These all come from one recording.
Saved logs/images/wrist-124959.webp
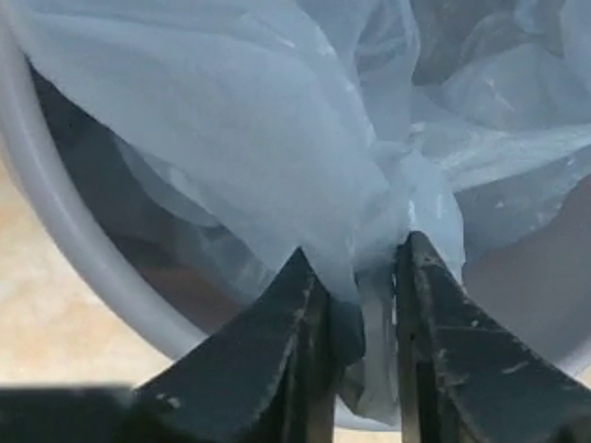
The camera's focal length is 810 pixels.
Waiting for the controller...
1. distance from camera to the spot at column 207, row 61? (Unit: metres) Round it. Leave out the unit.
0.15
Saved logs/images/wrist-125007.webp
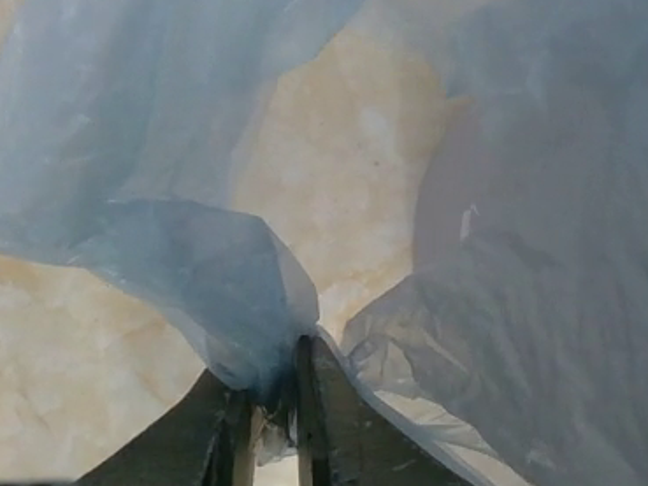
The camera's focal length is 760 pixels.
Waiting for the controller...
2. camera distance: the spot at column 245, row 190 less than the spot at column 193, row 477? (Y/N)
N
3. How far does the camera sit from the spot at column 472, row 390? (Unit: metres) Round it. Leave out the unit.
0.30
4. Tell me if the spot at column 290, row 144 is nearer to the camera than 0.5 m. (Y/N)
Y
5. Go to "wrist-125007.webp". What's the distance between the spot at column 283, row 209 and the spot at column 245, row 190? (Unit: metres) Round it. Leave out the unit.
0.02
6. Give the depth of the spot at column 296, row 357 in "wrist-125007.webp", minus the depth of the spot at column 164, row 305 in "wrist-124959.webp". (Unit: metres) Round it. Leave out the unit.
-0.06
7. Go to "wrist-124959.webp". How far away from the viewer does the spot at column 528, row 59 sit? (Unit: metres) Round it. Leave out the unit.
0.22
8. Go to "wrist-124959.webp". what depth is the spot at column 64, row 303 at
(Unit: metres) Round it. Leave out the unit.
0.45
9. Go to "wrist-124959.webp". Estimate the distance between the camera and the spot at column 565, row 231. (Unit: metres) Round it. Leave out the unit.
0.29
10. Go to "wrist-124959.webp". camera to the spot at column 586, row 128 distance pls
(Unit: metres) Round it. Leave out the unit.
0.21
